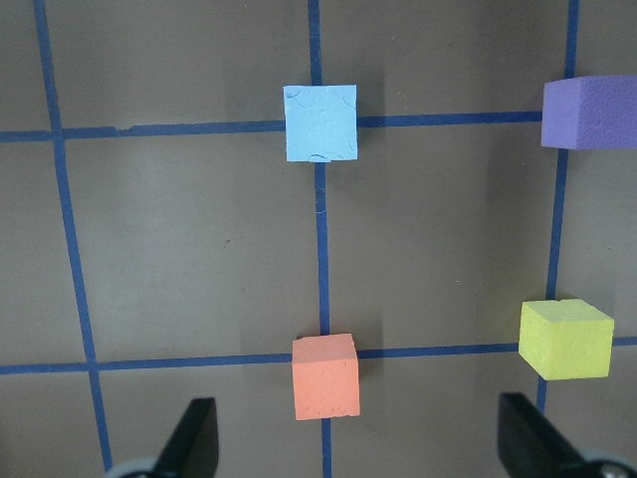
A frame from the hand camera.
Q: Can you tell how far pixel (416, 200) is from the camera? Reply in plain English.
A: About 45.6 centimetres.
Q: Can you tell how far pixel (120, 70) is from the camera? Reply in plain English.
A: Pixel (120, 70) sits about 42.0 centimetres away.
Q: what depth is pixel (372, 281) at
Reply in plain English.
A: Around 47.3 centimetres.
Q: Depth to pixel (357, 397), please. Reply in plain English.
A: Looks like 43.7 centimetres.
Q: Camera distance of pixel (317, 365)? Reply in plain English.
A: Close to 42.7 centimetres.
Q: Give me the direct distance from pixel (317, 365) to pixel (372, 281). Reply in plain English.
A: Around 10.4 centimetres, point to point.
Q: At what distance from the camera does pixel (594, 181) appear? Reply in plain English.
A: I'd estimate 45.6 centimetres.
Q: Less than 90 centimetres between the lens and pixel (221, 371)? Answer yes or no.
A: Yes
